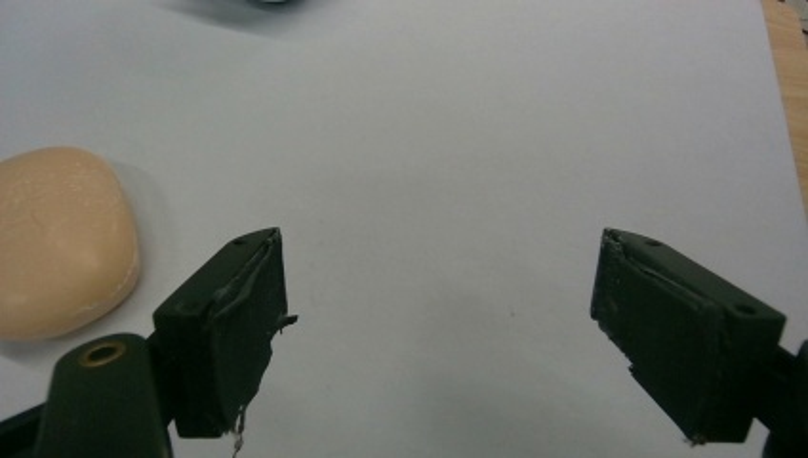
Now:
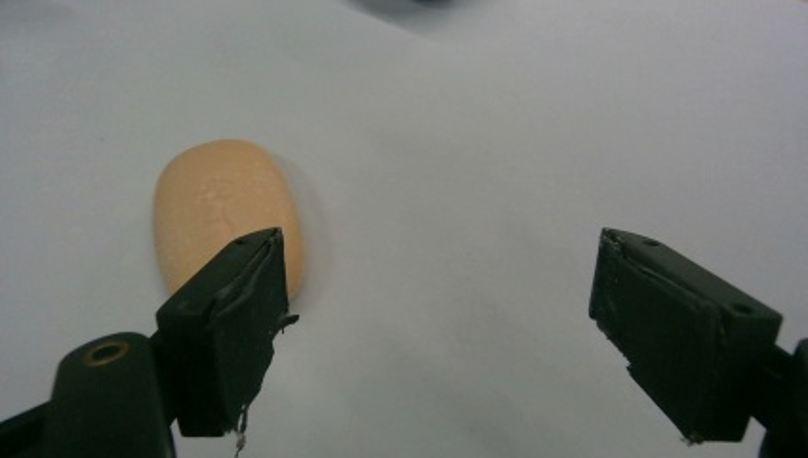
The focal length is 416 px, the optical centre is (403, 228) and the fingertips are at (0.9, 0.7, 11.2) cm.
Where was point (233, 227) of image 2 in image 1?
[42, 226]
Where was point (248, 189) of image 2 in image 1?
[65, 190]
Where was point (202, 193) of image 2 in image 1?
[9, 198]
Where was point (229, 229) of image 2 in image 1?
[38, 230]
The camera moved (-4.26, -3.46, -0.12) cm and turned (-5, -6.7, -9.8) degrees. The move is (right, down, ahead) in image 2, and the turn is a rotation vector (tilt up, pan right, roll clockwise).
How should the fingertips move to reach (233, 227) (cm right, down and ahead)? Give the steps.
In image 1: (42, 226)
Lens distortion: small
Without the rotation = (42, 226) rotated by (5, 6.7, 9.8) degrees = (125, 139)
Disparity in x = 125 - 233 = -108 px
Pixels from centre = 125 - 403 = -278 px
Depth = (focal length · move right - pixels from centre · move ahead) / disparity = (416 · (-4.26) - (-278) · (-0.12)) / (-108) = (-1772.16 - 33.36) / (-108) = -1805.52 / (-108) = 16.7 cm
Right of the camera = (x - centre x) · depth / focal length = (233 - 403) · 16.7 / 416 = -6.8 cm
Down from the camera = (y - centre y) · depth / focal length = (227 - 228) · 16.7 / 416 = 0.0 cm
From the fingertips = (right, down, depth) - fingertips = (-6.8, 0.0, 16.7) - (0.9, 0.7, 11.2) = (-7.7, -0.7, 5.5) cm
If I closed now, would that point be between the fingertips? no
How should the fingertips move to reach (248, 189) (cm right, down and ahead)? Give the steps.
In image 1: (65, 190)
Lens distortion: small
Without the rotation = (65, 190) rotated by (5, 6.7, 9.8) degrees = (147, 108)
Disparity in x = 147 - 248 = -101 px
Pixels from centre = 147 - 403 = -256 px
Depth = (focal length · move right - pixels from centre · move ahead) / disparity = (416 · (-4.26) - (-256) · (-0.12)) / (-101) = (-1772.16 - 30.72) / (-101) = -1802.88 / (-101) = 17.9 cm
Right of the camera = (x - centre x) · depth / focal length = (248 - 403) · 17.9 / 416 = -6.7 cm
Down from the camera = (y - centre y) · depth / focal length = (189 - 228) · 17.9 / 416 = -1.7 cm
From the fingertips = (right, down, depth) - fingertips = (-6.7, -1.7, 17.9) - (0.9, 0.7, 11.2) = (-7.6, -2.4, 6.7) cm
If I closed now, would that point be between the fingertips? no
